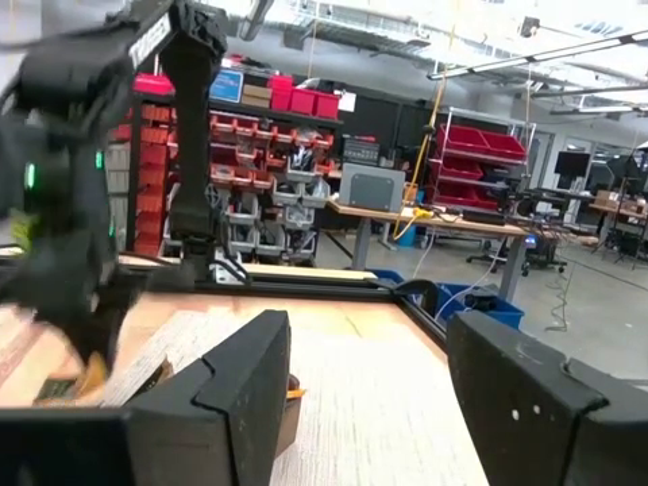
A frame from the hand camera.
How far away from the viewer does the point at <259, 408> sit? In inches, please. 2.9 inches.
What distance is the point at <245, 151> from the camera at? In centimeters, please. Approximately 226.2 centimeters.
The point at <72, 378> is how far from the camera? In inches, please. The depth is 17.4 inches.
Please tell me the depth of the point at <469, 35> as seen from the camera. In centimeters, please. 478.7 centimeters, roughly.
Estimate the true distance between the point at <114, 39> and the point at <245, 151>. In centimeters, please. Around 191.5 centimeters.
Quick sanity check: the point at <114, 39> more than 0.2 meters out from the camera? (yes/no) Yes.
